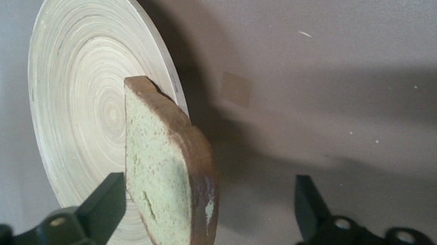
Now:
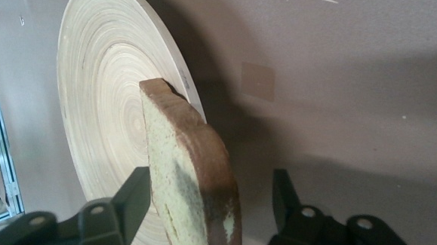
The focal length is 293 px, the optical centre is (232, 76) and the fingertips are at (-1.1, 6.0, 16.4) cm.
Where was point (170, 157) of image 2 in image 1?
[158, 152]
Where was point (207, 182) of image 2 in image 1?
[196, 176]
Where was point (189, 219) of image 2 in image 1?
[172, 205]
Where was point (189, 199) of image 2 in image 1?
[175, 188]
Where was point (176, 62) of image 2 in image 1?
[168, 67]
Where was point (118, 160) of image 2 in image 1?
[87, 146]
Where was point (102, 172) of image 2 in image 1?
[69, 157]
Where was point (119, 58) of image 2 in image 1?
[101, 50]
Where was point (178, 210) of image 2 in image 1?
[159, 197]
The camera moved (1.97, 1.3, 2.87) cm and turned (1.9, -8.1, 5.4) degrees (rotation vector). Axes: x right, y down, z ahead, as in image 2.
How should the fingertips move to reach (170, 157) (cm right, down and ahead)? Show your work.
Match in image 1: (158, 152)
Lens distortion: small
Corrected for the turn = (158, 152) rotated by (-1.9, 8.1, -5.4) degrees = (208, 165)
Parallax in x = 208 - 170 = 38 px
Pixels from centre = 208 - 232 = -24 px
Depth = (focal length * move right - pixels from centre * move ahead) / parallax = (293 * 1.97 - (-24) * 2.87) / 38 = (577.21 - (-68.88)) / 38 = 646.09 / 38 = 17.0 cm
Right of the camera = (x - centre x) * depth / focal length = (170 - 232) * 17.0 / 293 = -3.6 cm
Down from the camera = (y - centre y) * depth / focal length = (157 - 76) * 17.0 / 293 = 4.7 cm
From the fingertips = (right, down, depth) - fingertips = (-3.6, 4.7, 17.0) - (-1.1, 6.0, 16.4) = (-2.5, -1.3, 0.6) cm
Between the fingers? maybe
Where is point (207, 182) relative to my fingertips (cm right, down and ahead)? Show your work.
Match in image 1: (196, 176)
Lens distortion: small
Corrected for the turn = (196, 176) rotated by (-1.9, 8.1, -5.4) degrees = (247, 187)
Parallax in x = 247 - 207 = 40 px
Pixels from centre = 247 - 232 = 15 px
Depth = (focal length * move right - pixels from centre * move ahead) / parallax = (293 * 1.97 - 15 * 2.87) / 40 = (577.21 - 43.05) / 40 = 534.16 / 40 = 13.4 cm
Right of the camera = (x - centre x) * depth / focal length = (207 - 232) * 13.4 / 293 = -1.1 cm
Down from the camera = (y - centre y) * depth / focal length = (182 - 76) * 13.4 / 293 = 4.8 cm
From the fingertips = (right, down, depth) - fingertips = (-1.1, 4.8, 13.4) - (-1.1, 6.0, 16.4) = (0.0, -1.2, -3.0) cm
Between the fingers? maybe
